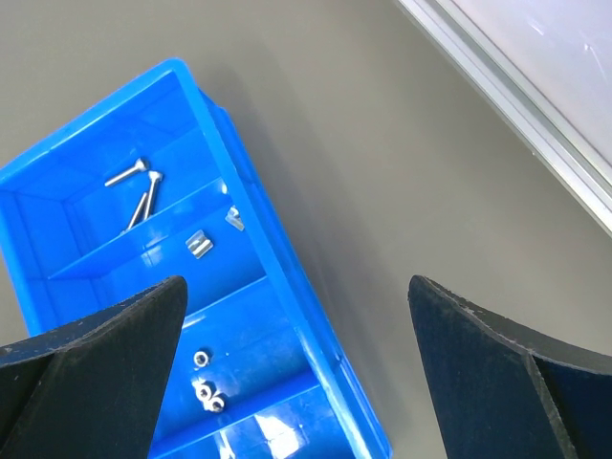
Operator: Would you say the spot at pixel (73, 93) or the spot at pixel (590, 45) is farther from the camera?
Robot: The spot at pixel (73, 93) is the farther one.
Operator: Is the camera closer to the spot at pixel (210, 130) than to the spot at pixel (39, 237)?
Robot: yep
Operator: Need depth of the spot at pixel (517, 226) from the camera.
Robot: 11.4 inches or so.
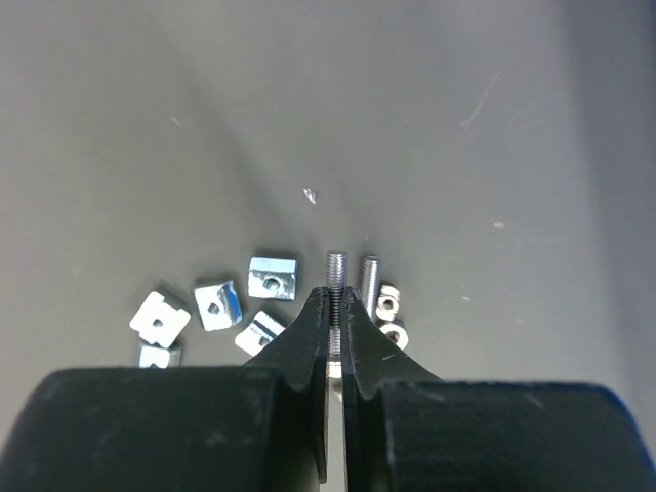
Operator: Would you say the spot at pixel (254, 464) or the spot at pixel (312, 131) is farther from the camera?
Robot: The spot at pixel (312, 131) is the farther one.
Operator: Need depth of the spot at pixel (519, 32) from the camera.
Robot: 5.6 inches or so.
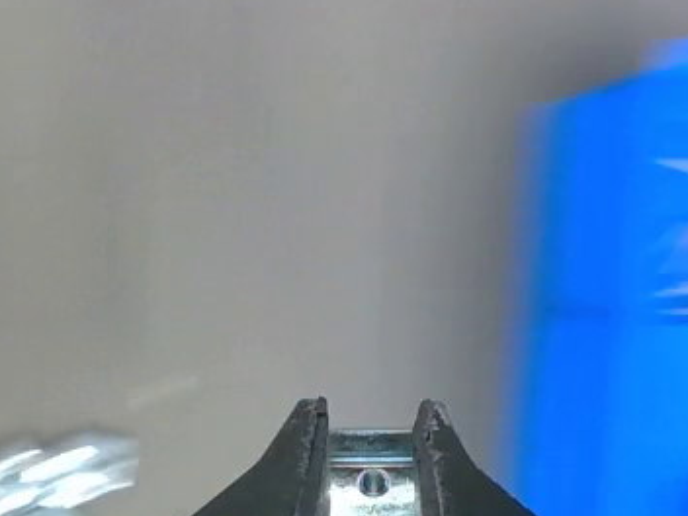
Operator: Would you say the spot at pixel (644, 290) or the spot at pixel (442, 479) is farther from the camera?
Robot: The spot at pixel (644, 290) is the farther one.
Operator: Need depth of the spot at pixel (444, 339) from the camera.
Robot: 11.4 inches or so.
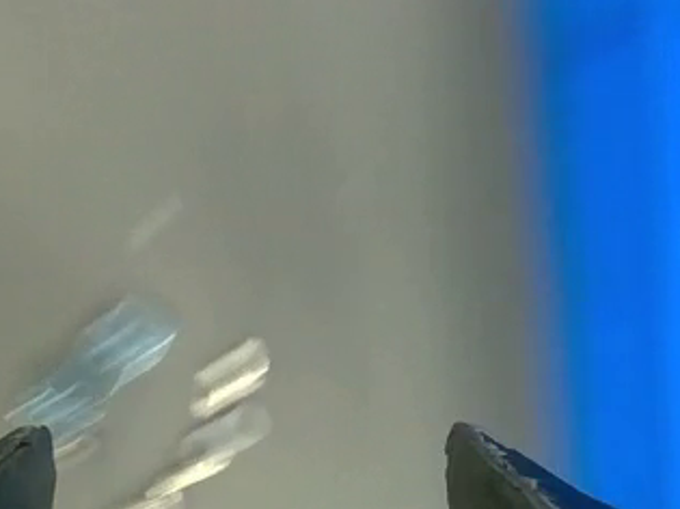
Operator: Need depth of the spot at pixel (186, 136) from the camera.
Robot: 10.5 inches or so.
